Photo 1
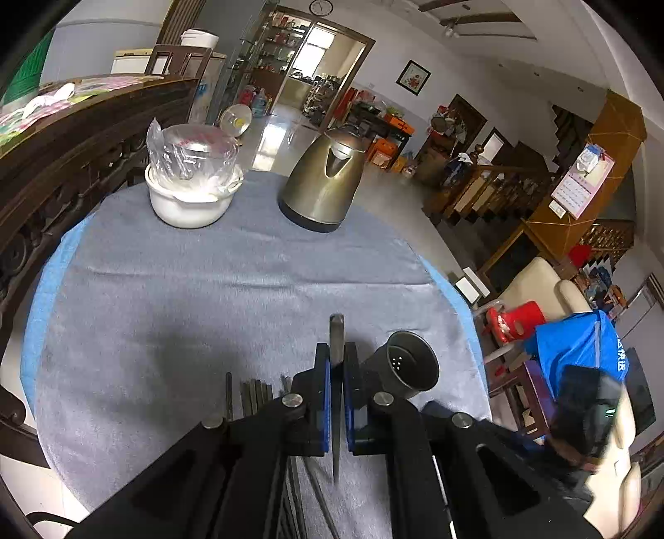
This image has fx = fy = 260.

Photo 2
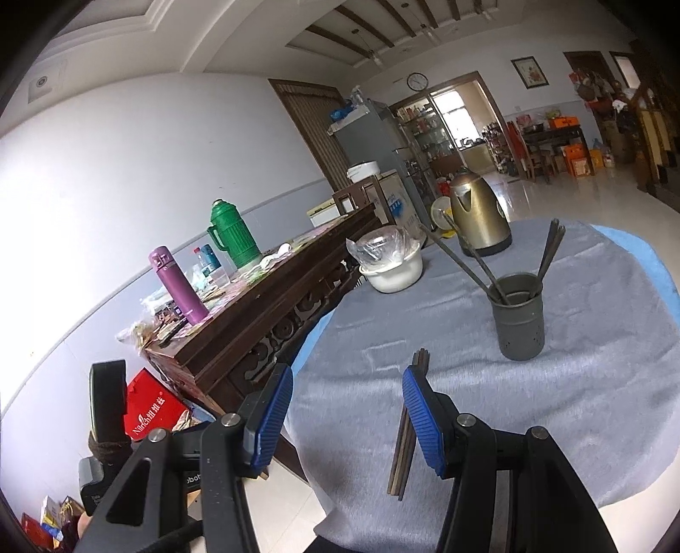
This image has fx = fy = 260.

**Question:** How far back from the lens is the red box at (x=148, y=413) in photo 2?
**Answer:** 33.8 inches

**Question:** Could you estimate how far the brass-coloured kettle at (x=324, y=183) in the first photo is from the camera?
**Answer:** 18.0 inches

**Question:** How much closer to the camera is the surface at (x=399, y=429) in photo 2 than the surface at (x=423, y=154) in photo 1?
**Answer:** 154.2 inches

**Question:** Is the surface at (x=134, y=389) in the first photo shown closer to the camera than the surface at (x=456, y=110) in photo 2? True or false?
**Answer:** True

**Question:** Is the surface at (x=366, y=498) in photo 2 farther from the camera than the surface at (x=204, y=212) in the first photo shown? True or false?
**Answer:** False

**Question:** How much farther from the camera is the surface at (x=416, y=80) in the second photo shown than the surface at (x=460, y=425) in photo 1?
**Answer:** 121.3 inches

